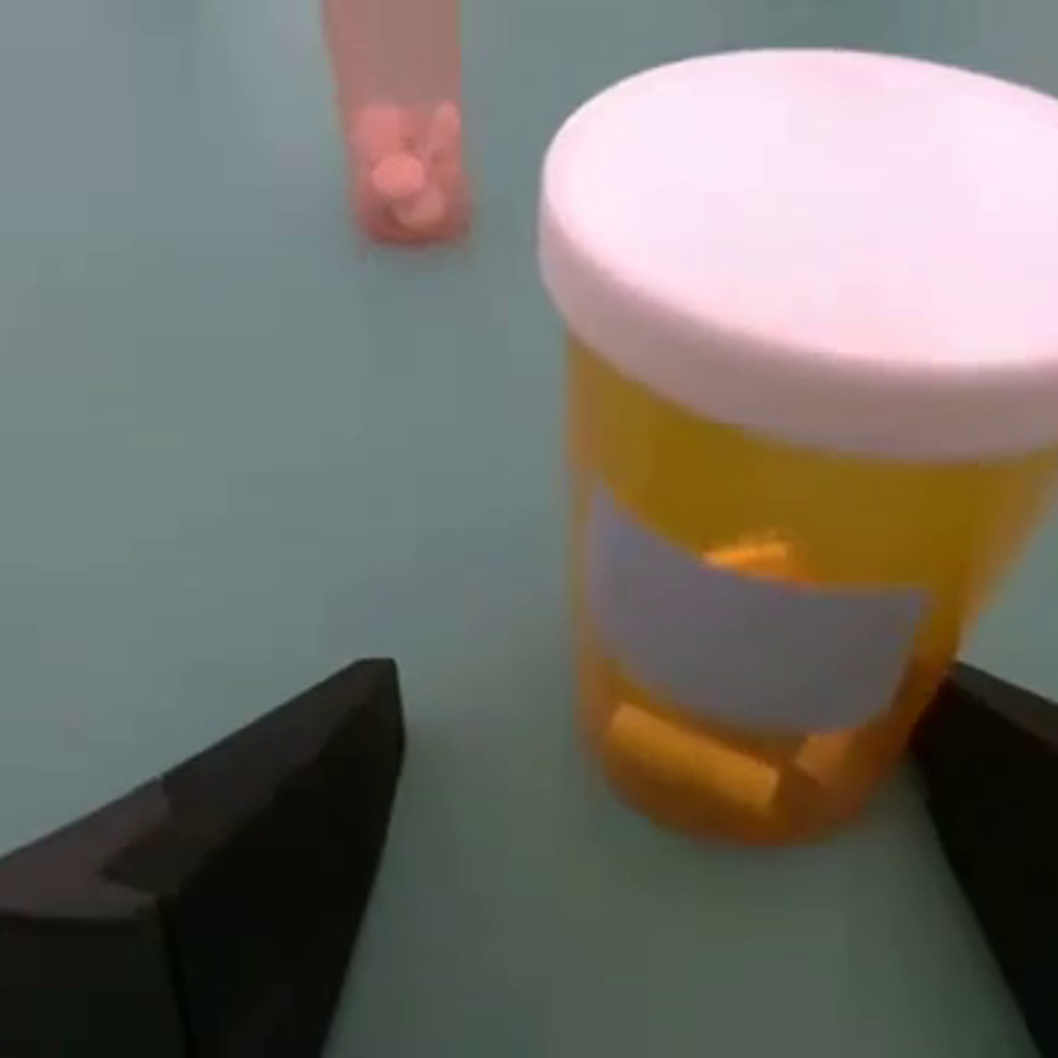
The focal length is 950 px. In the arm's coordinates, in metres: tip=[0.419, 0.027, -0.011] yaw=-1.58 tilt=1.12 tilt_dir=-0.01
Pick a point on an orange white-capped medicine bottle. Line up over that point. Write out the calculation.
Orange white-capped medicine bottle: pixel (880, 254)
Spot straight below the gripper: (651, 694)
Gap right in the picture: about 0.011 m
Gap up in the picture: about -0.005 m (measured in the arm's xy plane; from this camera angle, the point appears above the landing spot)
Picture right, in the arm's axes = (cos(yaw), sin(yaw)) = (cos(-1.58), sin(-1.58)) = (-0.009, -1.000)
Picture up, in the arm's axes = (-sin(yaw), cos(yaw)) = (1.000, -0.009)
Move = gap right * picture right + gap up * picture up = 0.011 * (-0.009, -1.000) + (-0.005) * (1.000, -0.009) = (-0.005, -0.011) m
Target = tip + move = (0.419, 0.027) + (-0.005, -0.011) = (0.414, 0.016) m
Distance to move = sqrt((-0.005)^2 + (-0.011)^2) = 0.012 m
Lined up before the move (within 0.02 m)? 0.012 < 0.02, so yes
